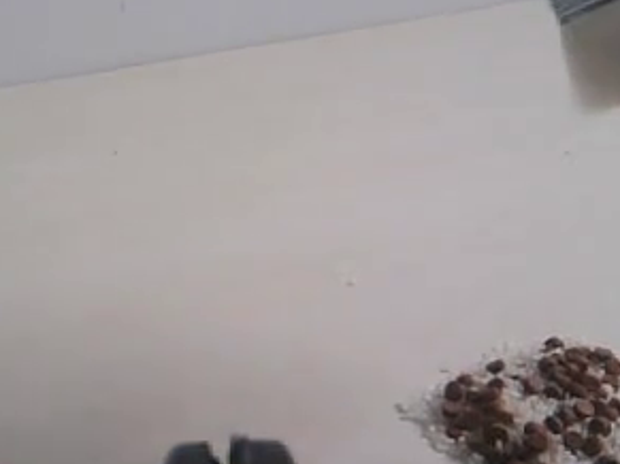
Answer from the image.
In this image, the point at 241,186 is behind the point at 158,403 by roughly 166mm.
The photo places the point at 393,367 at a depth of 445mm.
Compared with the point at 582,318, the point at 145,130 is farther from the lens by 167mm.
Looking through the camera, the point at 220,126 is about 655mm away.
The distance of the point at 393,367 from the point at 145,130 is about 272mm.
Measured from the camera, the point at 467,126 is 657mm away.
